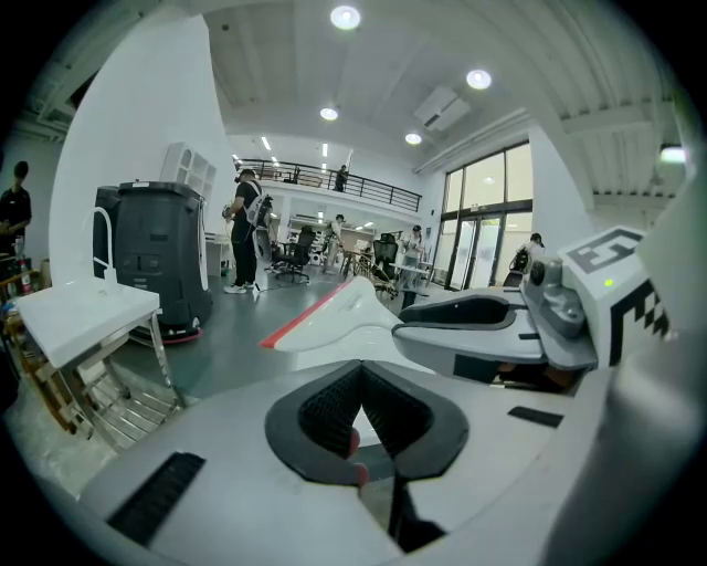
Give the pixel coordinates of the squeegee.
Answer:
(322, 314)

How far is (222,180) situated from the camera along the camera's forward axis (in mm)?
2289

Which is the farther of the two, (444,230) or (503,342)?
(444,230)

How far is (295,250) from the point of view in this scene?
118.64 inches

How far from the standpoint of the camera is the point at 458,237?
4.69 metres

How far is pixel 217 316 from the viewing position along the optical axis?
121.0 cm

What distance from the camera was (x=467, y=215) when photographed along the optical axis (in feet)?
14.04

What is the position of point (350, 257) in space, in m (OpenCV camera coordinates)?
(-0.170, -0.625, 4.376)

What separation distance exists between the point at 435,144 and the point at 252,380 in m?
6.80

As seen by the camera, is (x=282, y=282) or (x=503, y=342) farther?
(x=282, y=282)

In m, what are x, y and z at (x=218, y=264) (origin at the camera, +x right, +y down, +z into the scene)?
(-2.244, -0.256, 2.234)

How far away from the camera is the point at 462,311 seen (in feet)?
0.43

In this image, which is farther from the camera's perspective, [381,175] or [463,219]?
[381,175]

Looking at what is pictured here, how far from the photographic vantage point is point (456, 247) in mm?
4762

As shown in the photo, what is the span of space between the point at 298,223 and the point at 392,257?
12.497ft

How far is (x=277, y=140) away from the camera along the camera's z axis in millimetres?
4316

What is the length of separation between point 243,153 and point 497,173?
797.2 centimetres

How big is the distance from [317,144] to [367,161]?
5.969ft
